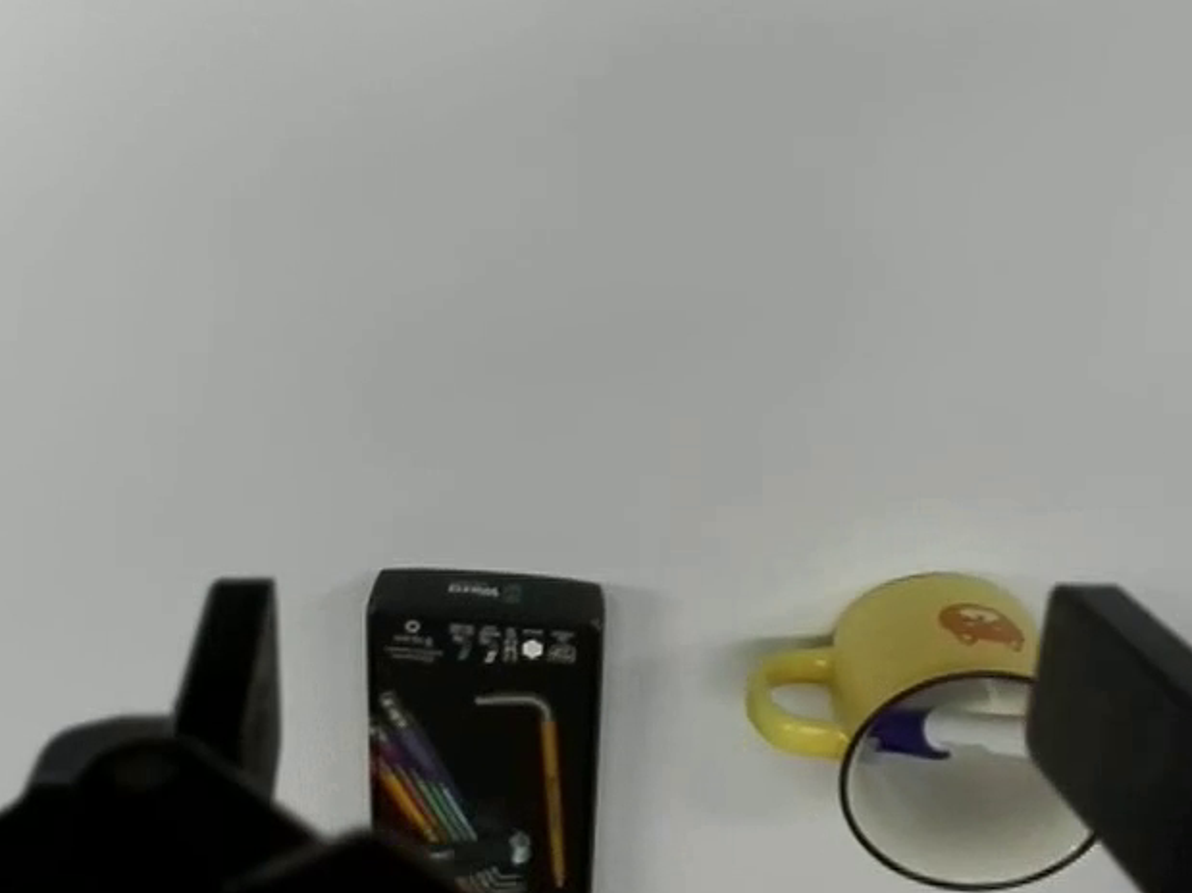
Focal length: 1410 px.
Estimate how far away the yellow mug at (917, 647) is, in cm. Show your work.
Real span ≈ 11.6 cm
Endpoints: (750, 716), (1021, 605)
Apparent span = √((1021 - 750)² + (716 - 605)²) = 293 px
Distance = focal length · real span / apparent span = 1410 · 11.6 / 293 = 55.8 cm
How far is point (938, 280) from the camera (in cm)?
52.1
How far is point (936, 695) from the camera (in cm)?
57.6
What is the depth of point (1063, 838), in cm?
51.9
